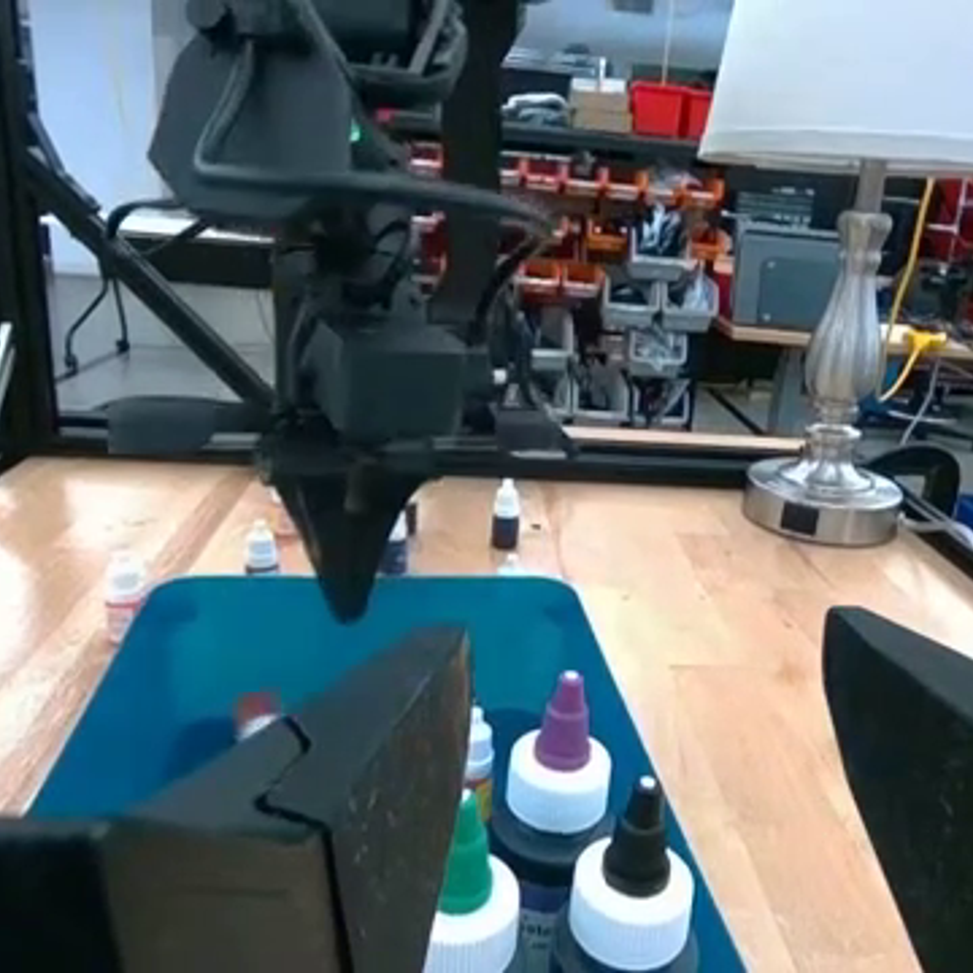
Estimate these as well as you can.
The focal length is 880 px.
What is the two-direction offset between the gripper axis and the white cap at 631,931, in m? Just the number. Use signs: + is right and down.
(0.004, 0.101)
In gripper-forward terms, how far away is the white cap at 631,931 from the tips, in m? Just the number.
0.048
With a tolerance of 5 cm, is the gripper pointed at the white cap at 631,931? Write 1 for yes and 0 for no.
0
